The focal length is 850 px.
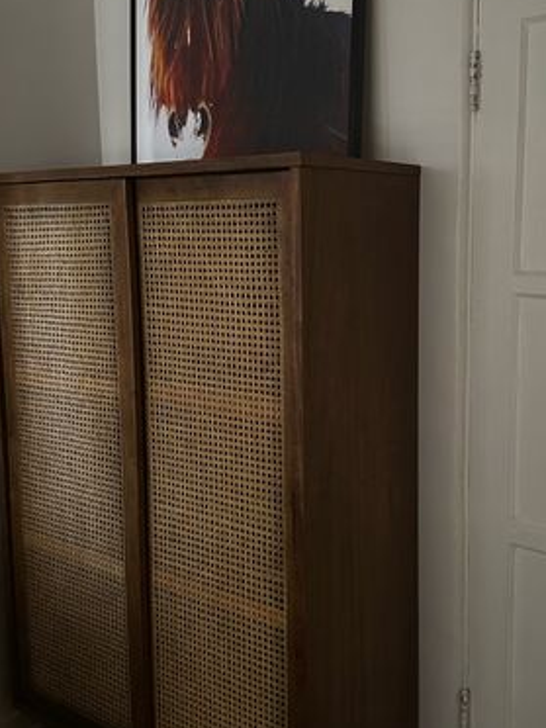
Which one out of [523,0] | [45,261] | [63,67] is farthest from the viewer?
[63,67]

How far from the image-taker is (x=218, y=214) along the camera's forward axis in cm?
176

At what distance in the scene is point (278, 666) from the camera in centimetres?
185

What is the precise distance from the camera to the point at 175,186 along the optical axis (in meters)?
1.82

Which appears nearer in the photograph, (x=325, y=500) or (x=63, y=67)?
(x=325, y=500)

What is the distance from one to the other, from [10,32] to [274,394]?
1394 millimetres

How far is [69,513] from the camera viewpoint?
88.5 inches

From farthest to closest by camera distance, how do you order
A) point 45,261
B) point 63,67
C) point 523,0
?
1. point 63,67
2. point 45,261
3. point 523,0

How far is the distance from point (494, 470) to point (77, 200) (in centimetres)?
116

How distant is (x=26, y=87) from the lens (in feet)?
8.03

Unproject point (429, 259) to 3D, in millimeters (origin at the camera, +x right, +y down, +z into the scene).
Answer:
(367, -246, 1969)

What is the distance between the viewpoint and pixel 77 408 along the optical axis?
7.12 ft

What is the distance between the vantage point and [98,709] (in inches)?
89.0

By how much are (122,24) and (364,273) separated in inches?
50.1

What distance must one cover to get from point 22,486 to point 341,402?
3.38ft

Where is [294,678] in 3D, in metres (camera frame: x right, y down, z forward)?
(0.05, 0.65, 1.80)

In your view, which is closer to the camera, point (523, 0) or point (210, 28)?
point (523, 0)

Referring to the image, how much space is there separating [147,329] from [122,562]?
59 cm

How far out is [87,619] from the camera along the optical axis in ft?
7.38

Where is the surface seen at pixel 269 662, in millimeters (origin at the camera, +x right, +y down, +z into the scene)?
(-7, 643, 1862)

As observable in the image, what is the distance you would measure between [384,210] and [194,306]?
463 mm

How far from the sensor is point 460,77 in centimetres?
187

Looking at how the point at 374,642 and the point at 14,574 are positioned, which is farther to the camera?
the point at 14,574
